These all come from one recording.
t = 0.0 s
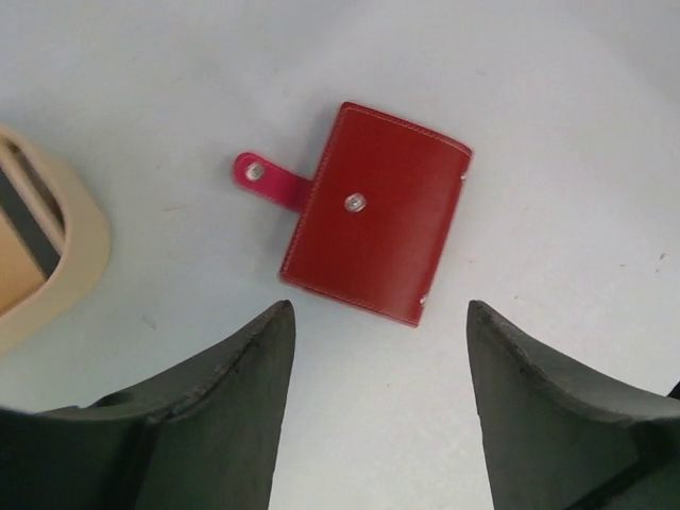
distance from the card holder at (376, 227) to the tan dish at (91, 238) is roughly 0.15 m
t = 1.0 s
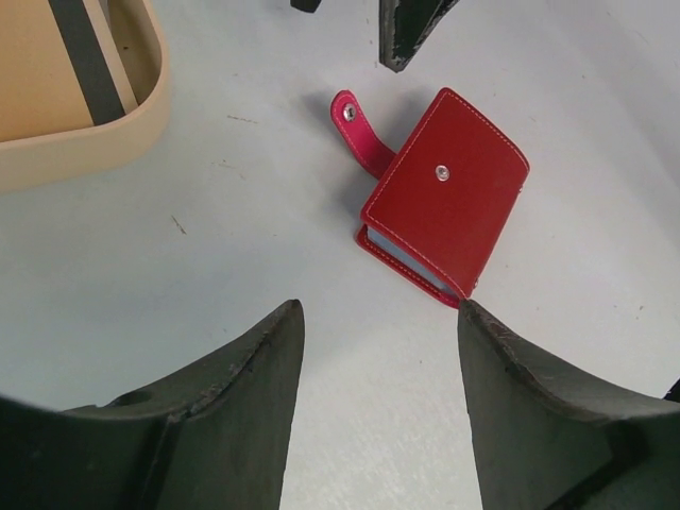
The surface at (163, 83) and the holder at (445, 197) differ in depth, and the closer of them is the surface at (163, 83).
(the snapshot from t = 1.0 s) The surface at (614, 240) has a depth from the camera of 0.31 m.
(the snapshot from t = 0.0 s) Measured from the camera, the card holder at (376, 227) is 0.24 m away.
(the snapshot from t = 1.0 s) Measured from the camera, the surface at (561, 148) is 0.31 m away.
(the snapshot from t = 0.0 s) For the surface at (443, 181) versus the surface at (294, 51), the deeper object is the surface at (294, 51).
